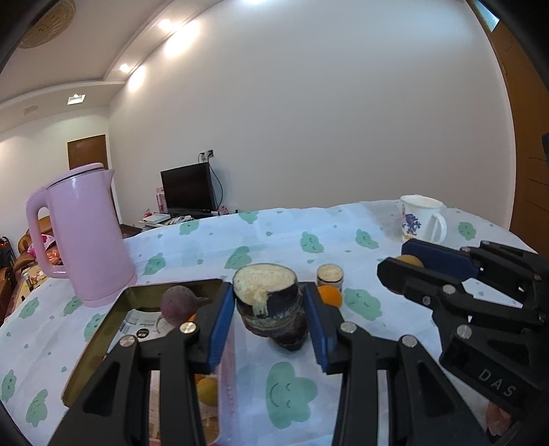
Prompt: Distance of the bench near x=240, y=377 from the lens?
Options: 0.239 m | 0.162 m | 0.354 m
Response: 0.162 m

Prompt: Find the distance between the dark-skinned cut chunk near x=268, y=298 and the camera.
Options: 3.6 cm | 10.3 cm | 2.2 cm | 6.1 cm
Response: 10.3 cm

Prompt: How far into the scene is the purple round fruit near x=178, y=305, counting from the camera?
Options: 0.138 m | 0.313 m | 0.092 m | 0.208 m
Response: 0.208 m

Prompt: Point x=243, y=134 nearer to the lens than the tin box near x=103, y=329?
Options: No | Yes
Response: No

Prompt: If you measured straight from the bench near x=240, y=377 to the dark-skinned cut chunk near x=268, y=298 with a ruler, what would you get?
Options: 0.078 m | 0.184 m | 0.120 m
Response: 0.120 m

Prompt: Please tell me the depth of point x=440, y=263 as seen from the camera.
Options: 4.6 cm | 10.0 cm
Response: 10.0 cm

